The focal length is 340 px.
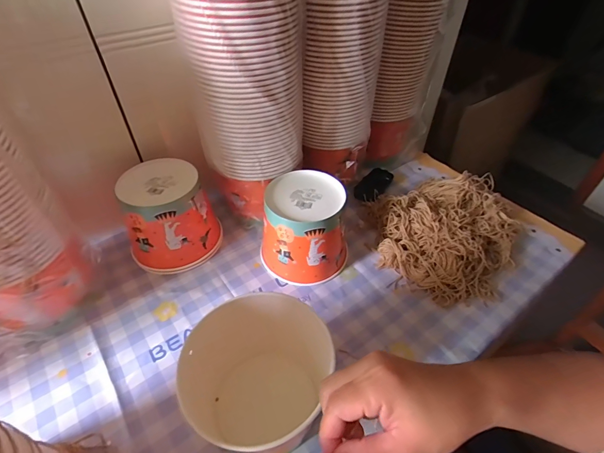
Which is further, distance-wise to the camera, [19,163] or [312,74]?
[312,74]

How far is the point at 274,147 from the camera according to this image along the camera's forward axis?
54.7cm

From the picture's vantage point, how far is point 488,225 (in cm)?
63.0

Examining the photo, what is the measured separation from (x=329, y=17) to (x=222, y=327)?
1.550 feet

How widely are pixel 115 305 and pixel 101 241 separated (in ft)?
0.542

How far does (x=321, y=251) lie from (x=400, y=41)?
1.420 feet

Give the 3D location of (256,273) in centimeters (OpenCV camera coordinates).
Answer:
(-8.1, 8.4, 61.1)

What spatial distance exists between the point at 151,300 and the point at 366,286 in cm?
36.4

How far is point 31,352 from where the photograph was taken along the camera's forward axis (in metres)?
0.507

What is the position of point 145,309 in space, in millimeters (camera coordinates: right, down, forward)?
(-254, 136, 560)

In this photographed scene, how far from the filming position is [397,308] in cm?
56.1

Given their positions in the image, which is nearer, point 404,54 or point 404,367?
point 404,367

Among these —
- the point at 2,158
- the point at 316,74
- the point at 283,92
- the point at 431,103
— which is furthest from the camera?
the point at 431,103

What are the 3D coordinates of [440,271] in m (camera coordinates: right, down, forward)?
(0.231, 0.075, 0.565)

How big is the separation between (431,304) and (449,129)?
34.32 inches

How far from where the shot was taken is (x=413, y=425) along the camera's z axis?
0.223m

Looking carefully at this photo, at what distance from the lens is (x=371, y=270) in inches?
24.26

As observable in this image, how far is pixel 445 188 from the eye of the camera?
2.251 feet

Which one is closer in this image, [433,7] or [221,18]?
[221,18]

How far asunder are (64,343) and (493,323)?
0.663 m

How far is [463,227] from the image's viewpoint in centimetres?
61.6

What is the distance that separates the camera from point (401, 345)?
505 mm

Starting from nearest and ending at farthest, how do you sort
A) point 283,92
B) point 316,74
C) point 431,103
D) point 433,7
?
point 283,92 < point 316,74 < point 433,7 < point 431,103
